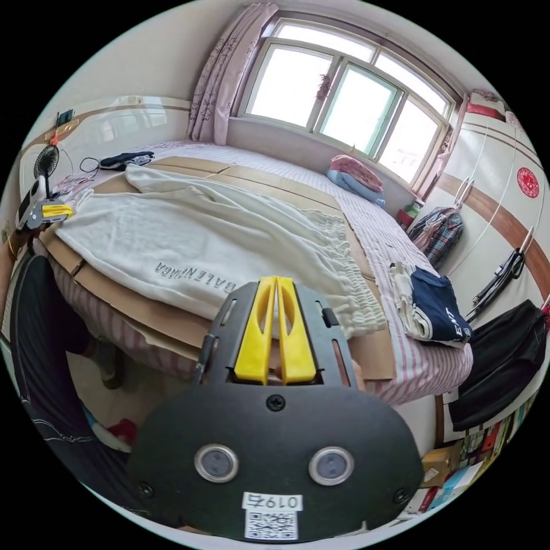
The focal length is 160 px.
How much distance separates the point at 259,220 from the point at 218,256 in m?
0.175

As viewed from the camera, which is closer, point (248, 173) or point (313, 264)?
point (313, 264)

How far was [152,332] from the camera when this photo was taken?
9.73 inches

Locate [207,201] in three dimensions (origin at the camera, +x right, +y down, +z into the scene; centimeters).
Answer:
(-22.7, -26.5, 48.8)

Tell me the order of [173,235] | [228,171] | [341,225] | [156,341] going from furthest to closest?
[228,171]
[341,225]
[173,235]
[156,341]

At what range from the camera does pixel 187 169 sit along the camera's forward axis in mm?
885

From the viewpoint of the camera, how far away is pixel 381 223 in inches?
51.17

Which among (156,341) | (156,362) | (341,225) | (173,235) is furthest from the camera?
(341,225)

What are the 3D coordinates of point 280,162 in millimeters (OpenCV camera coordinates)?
(96, -1683, 1973)

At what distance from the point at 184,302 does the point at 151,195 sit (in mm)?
562

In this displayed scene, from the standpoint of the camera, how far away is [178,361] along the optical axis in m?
0.286

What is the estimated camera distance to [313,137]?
197.9 cm

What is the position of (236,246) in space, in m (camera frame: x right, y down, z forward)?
(-0.101, -0.090, 0.425)

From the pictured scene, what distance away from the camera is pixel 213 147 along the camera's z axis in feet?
5.868

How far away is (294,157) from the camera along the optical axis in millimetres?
2224

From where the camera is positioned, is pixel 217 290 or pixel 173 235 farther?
pixel 173 235

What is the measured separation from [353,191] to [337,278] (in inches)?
84.86

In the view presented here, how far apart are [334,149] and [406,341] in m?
2.919

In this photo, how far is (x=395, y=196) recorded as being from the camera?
93.50 inches

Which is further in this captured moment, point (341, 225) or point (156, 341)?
point (341, 225)

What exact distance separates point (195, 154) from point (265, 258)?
1739mm

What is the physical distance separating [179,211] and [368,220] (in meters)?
1.394

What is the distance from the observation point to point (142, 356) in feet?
0.987
